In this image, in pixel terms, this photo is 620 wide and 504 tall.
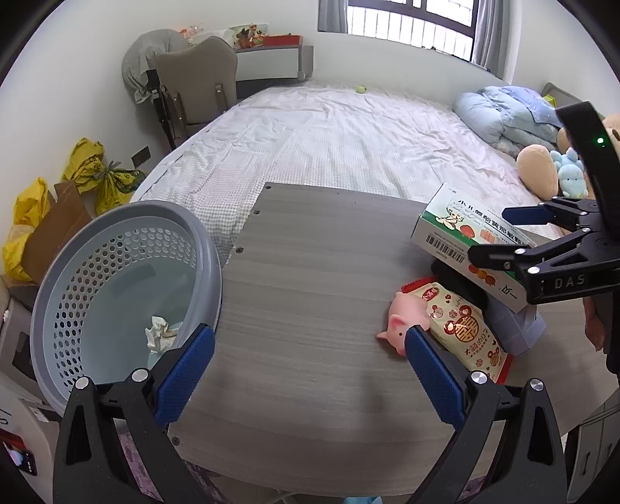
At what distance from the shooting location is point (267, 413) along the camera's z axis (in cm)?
13.8

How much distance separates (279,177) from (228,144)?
0.247 metres

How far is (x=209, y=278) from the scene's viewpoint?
0.582 feet

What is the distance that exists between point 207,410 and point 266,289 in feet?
0.369

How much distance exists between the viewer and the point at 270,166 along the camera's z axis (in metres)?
0.494

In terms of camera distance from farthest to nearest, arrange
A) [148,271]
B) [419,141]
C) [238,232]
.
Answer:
1. [419,141]
2. [238,232]
3. [148,271]

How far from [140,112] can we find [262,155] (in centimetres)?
127.5

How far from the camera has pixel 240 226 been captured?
1.314 feet

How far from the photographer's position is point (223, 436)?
0.407 feet

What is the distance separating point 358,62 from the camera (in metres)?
1.162

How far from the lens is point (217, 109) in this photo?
97.2 centimetres

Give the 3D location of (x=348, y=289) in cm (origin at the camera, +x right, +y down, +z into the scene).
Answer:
(3.3, 2.6, 20.3)

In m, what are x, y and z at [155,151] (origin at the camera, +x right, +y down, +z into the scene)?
(-1.087, -0.761, 1.288)

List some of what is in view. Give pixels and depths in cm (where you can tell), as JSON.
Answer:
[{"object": "pink pig toy", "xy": [407, 326]}, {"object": "grey basket", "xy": [116, 271], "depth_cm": 27.1}, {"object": "bed", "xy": [348, 135], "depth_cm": 62.7}]

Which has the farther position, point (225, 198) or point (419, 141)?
point (419, 141)

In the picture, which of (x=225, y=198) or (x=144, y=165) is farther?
(x=144, y=165)

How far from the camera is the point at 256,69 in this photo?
97.9 cm

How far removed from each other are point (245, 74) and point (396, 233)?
53.29 inches
